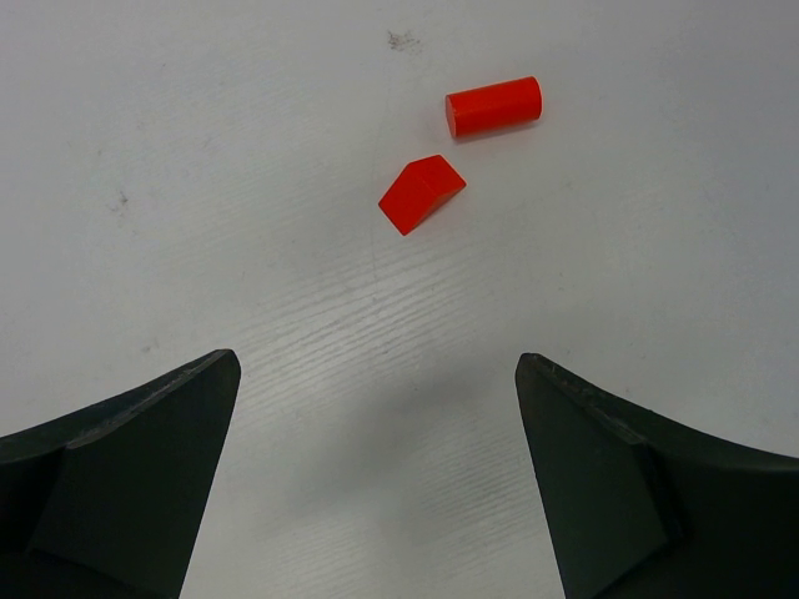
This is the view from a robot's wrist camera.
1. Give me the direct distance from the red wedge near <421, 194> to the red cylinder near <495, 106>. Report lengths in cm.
6.4
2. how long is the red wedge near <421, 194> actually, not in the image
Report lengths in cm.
4.5
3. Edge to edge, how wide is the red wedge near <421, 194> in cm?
2.8
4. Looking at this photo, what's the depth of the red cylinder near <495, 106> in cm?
26.8
